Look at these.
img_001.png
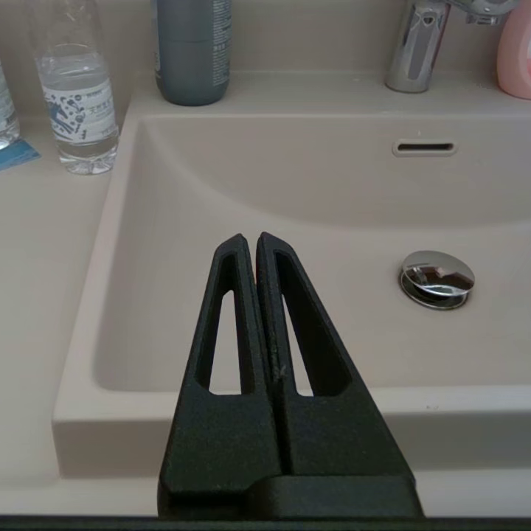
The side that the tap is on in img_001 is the right.
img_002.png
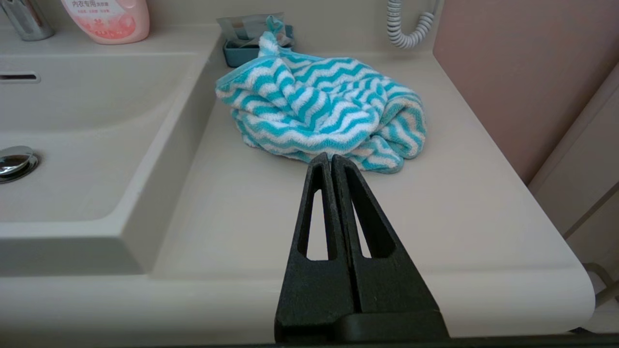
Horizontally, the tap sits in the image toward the left.
